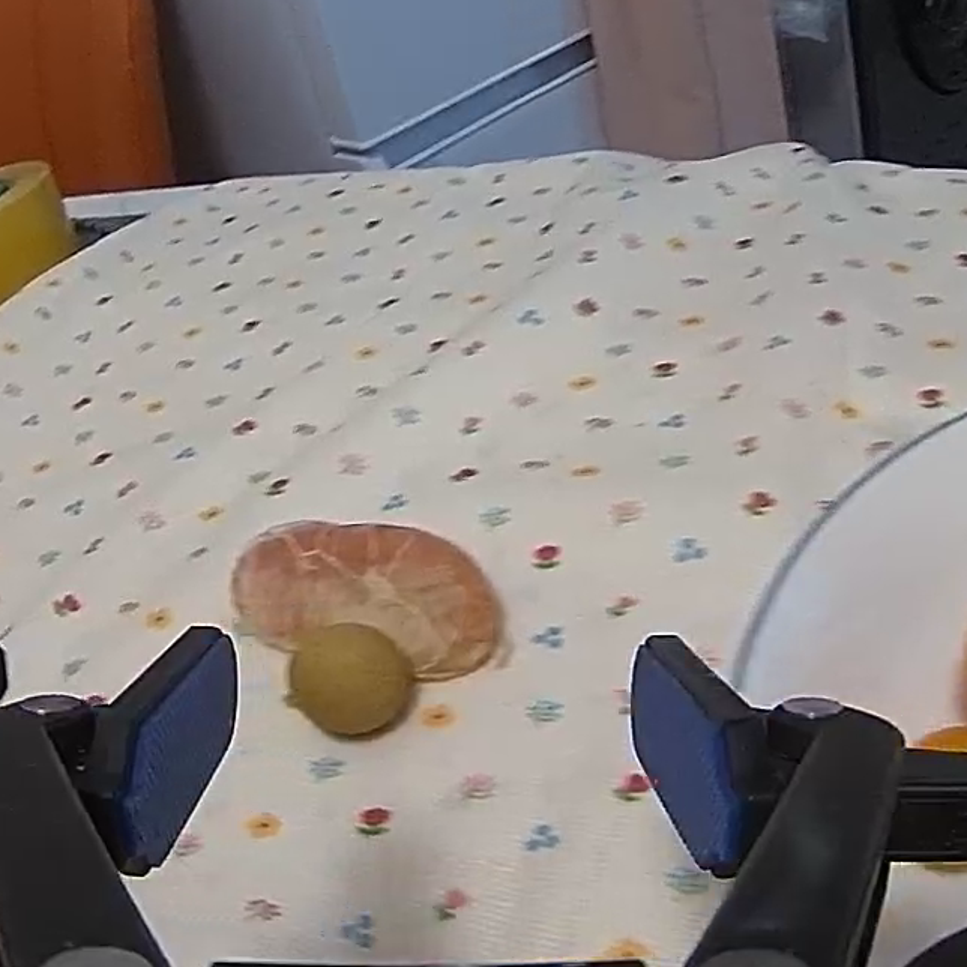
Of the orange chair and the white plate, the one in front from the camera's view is the white plate.
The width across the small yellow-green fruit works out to 2.9 cm.
